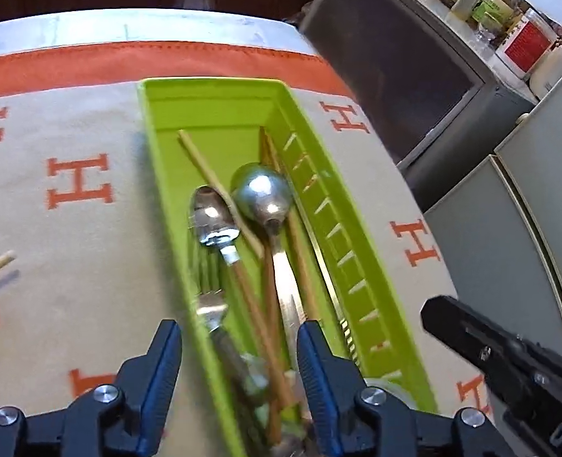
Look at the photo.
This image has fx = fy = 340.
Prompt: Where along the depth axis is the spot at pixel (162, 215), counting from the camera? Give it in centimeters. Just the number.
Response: 21.3

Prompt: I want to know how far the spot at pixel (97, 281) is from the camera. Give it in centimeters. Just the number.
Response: 17.6

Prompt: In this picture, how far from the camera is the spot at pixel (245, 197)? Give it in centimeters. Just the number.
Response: 22.1

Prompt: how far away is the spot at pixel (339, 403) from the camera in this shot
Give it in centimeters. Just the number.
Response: 7.7

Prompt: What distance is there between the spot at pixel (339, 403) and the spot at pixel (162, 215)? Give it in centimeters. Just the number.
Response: 17.2

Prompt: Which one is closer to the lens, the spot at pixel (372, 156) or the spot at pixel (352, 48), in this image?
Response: spot at pixel (372, 156)

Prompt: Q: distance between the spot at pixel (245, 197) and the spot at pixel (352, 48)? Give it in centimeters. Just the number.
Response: 70.4

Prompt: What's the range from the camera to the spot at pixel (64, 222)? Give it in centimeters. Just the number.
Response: 18.4

